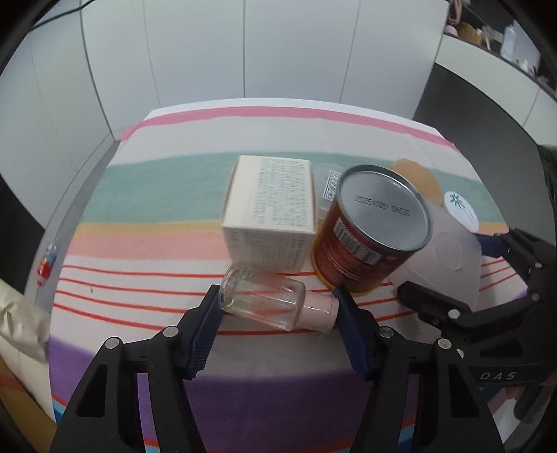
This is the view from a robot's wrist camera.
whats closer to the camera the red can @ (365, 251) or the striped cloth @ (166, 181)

the red can

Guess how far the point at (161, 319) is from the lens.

0.113 m

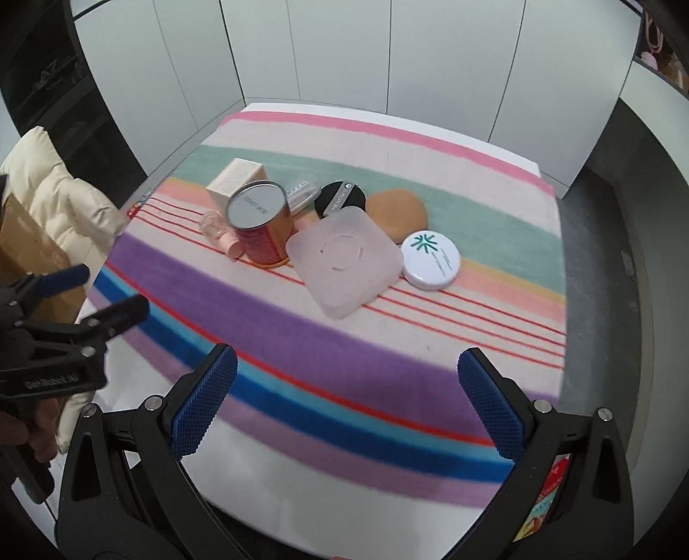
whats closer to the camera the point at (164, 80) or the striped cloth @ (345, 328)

the striped cloth @ (345, 328)

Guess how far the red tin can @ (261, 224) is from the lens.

0.197 m

